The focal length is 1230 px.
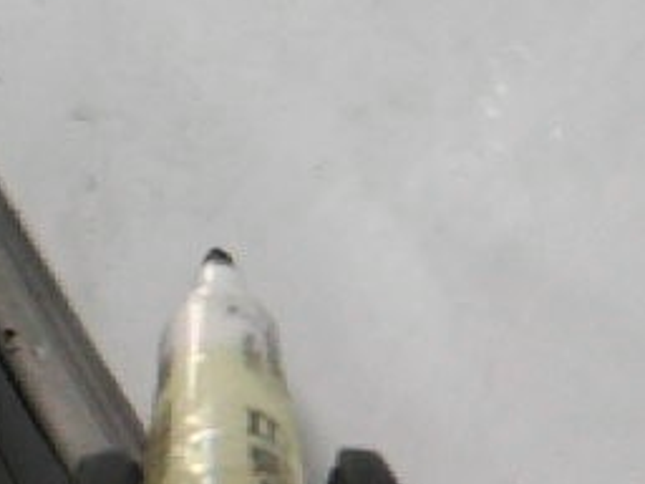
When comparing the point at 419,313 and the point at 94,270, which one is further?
the point at 94,270

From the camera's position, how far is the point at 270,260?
10.02 inches

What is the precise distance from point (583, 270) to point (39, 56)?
0.15 metres

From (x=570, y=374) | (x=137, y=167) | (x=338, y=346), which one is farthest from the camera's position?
(x=137, y=167)

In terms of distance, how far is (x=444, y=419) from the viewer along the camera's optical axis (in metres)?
0.23

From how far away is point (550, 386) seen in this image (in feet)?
0.72

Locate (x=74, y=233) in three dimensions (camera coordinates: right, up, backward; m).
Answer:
(-0.058, 0.002, -0.284)

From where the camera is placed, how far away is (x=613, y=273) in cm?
21.7

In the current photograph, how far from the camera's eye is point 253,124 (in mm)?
262

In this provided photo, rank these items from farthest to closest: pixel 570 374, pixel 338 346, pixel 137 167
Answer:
pixel 137 167 → pixel 338 346 → pixel 570 374

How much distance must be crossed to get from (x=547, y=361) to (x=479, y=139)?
0.142ft

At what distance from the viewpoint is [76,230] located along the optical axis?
28.3 cm

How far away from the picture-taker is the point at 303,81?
25.7 cm

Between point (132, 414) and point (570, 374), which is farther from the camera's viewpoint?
point (132, 414)

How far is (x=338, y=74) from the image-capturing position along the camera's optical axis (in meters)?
0.25

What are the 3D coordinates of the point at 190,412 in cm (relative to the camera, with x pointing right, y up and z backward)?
(-1.2, -1.5, -11.1)

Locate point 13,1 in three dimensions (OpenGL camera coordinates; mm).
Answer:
(-78, 61, -308)

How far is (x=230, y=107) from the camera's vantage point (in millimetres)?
266

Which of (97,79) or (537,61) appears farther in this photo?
(97,79)

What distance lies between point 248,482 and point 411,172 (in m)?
0.14

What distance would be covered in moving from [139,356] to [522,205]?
0.09 meters

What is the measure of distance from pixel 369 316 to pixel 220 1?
0.08m

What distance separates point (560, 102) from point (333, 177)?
1.90 inches
